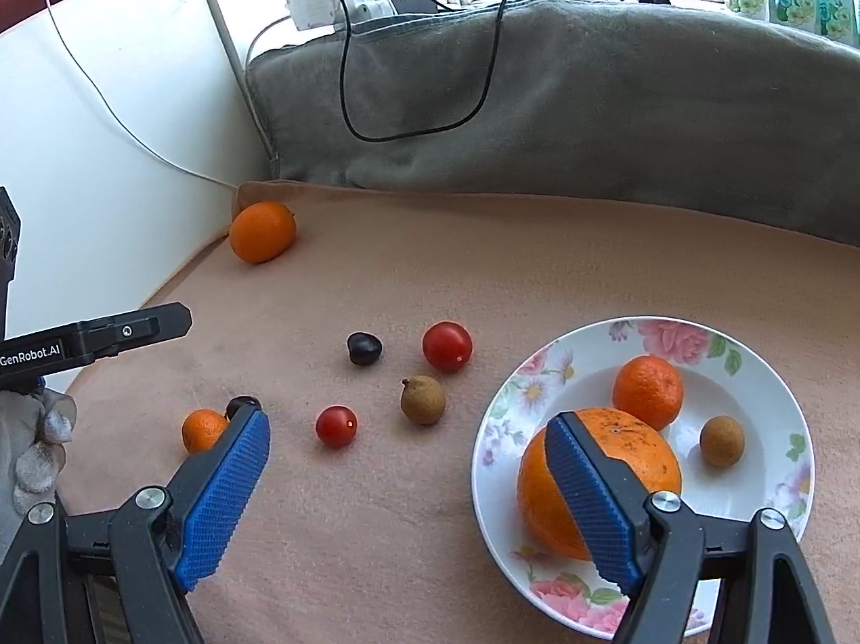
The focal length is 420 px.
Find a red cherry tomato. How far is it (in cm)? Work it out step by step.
Position in the image: (447, 345)
Edges: (429, 329), (465, 364)
Size in pixels = sqrt((465 - 429)^2 + (364 - 329)^2) = 50 px
Actual size: about 3.2 cm
Distance from the camera = focal length * actual size / size in pixels = 420 * 3.2 / 50 = 26.9 cm
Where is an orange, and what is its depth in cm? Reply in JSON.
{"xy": [647, 391], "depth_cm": 18.0}
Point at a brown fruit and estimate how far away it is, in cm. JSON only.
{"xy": [722, 440], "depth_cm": 15.5}
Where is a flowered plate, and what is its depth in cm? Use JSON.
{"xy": [571, 373], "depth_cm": 22.1}
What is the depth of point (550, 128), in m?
0.31
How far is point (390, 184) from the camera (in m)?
0.45
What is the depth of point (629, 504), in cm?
7.1
